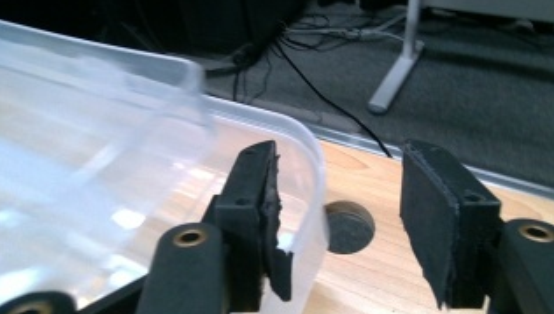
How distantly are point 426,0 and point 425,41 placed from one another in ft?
1.024

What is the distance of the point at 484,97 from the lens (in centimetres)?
136.5

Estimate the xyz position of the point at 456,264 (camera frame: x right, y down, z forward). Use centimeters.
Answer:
(3.6, 2.1, 7.4)

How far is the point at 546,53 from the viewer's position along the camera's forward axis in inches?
59.19

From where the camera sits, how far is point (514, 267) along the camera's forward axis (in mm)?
61

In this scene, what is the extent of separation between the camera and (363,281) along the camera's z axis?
10.49 inches

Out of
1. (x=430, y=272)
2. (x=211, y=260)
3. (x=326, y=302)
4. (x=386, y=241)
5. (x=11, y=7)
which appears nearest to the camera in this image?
(x=211, y=260)

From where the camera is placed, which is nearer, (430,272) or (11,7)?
(430,272)

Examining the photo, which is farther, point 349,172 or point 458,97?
point 458,97

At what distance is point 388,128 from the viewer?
131.4 centimetres

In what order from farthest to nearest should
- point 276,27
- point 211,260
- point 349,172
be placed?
point 276,27 > point 349,172 > point 211,260

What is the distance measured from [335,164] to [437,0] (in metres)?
1.305

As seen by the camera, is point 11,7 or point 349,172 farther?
point 11,7

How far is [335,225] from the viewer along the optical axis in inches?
11.93

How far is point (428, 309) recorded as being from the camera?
0.247 metres

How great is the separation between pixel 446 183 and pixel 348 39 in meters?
1.796

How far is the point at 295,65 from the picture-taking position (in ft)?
5.435

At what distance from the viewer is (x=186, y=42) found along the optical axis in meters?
1.726

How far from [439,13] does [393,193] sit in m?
1.844

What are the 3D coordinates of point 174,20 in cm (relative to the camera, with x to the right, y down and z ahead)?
(-43.0, -57.9, 162.9)

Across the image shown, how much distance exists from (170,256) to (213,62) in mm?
1709

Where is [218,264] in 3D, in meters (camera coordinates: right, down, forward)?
(-0.009, 0.017, 0.063)

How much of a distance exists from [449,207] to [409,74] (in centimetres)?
156.9
